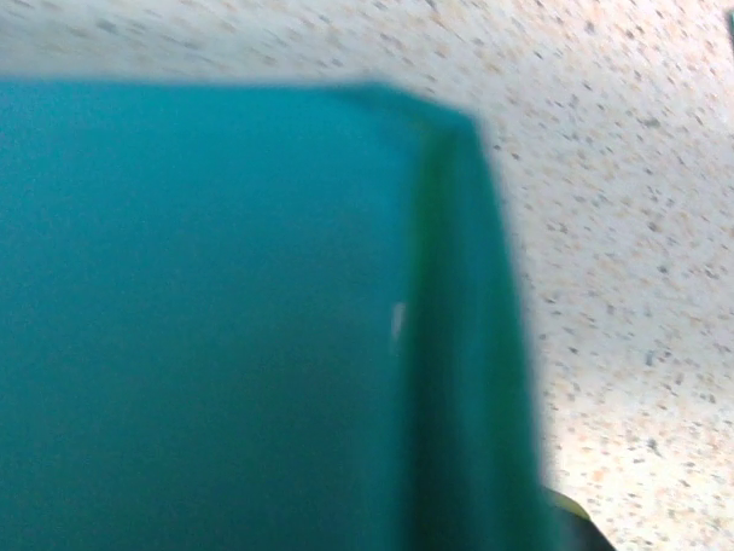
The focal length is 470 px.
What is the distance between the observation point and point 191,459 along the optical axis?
0.464ft

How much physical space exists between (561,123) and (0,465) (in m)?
0.21

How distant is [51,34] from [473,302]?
0.514 ft

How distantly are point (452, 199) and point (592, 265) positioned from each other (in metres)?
0.06

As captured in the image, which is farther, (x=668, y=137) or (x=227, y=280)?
(x=668, y=137)

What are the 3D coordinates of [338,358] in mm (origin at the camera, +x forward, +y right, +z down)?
(159, -10, 28)

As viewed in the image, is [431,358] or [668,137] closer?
[431,358]

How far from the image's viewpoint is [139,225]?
0.472 feet

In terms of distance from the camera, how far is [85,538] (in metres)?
0.13

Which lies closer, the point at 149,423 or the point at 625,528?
the point at 149,423

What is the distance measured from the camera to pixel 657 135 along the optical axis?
7.70 inches

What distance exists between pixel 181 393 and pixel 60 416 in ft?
0.11

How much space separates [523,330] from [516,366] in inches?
0.54

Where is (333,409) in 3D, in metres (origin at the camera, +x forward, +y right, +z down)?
(0.156, -0.011, 0.044)

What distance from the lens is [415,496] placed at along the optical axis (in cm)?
16.1

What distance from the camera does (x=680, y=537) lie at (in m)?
0.17

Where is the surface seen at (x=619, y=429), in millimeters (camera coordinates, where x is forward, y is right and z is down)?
(173, 93, 57)

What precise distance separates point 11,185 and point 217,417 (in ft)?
0.29

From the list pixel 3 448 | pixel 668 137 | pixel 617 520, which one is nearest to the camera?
pixel 3 448

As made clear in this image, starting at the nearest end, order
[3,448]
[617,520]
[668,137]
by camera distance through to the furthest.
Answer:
[3,448]
[617,520]
[668,137]

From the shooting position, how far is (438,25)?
17.2 centimetres

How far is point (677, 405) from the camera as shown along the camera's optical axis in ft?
0.60

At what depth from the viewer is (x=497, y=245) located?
16.9cm
